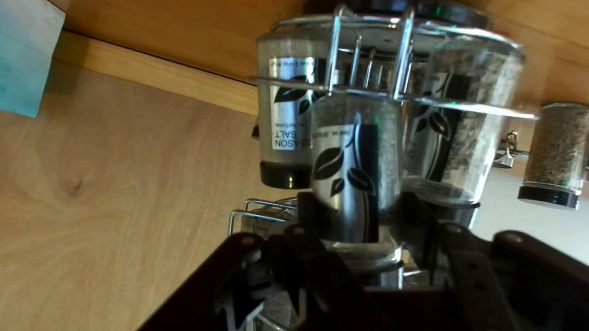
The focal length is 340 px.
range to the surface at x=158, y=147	0.47 m
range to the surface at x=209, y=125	0.48 m
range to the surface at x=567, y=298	0.10 m
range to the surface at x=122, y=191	0.47 m
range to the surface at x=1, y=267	0.45 m
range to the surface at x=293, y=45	0.18 m
